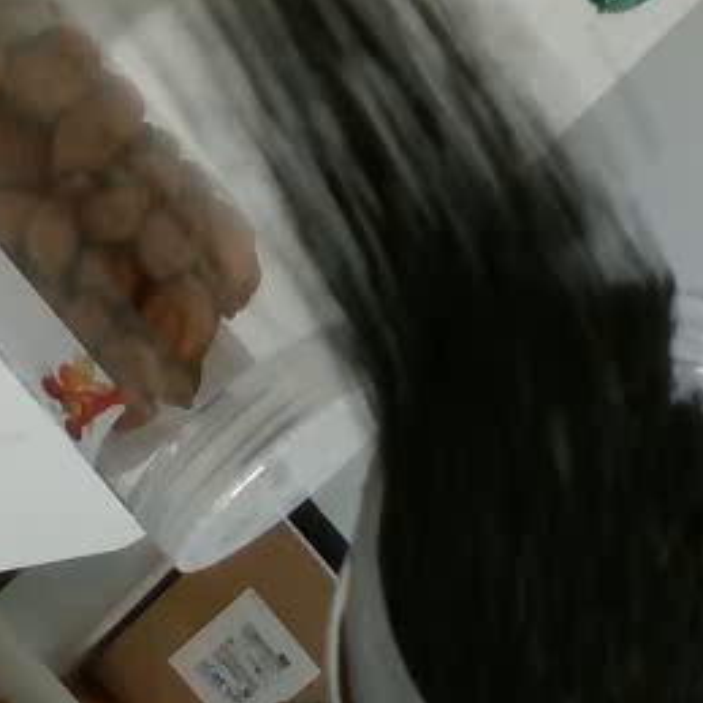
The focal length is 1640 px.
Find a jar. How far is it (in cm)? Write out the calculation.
Position in the image: (58, 213)
Edge pixels: (1, 355), (214, 182)
Size in the image = √((214 − 1)² + (355 − 182)²) = 274 px
Physical size ≈ 6.0 cm
Distance = focal length × physical size / size in the image = 1640 × 6.0 / 274 = 35.9 cm
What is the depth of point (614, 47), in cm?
72.2
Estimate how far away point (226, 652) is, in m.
1.393
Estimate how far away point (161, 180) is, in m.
0.353
